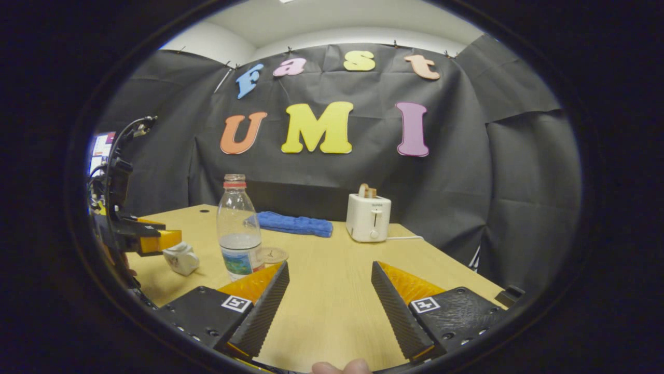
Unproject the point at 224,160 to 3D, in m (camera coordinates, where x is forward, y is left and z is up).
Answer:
(0.878, 0.686, 0.216)

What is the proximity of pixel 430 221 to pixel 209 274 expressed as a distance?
0.848 meters

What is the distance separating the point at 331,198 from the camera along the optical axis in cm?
77.5

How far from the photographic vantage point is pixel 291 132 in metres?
0.798

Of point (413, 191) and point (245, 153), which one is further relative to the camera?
point (245, 153)

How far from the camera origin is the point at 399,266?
362mm

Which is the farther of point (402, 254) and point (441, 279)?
point (402, 254)

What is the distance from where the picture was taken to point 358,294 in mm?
256

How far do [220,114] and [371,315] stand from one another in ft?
4.879

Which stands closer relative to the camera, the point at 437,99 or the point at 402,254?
the point at 402,254

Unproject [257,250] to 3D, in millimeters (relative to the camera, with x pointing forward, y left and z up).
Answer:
(202, 106, -94)

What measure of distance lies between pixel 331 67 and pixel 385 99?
45.6 centimetres

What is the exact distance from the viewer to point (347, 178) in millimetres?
748

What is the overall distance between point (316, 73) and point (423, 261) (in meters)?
1.195

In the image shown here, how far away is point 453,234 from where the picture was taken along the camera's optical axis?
64.1cm

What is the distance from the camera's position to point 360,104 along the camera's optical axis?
739 mm

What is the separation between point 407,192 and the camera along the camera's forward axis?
2.341 ft
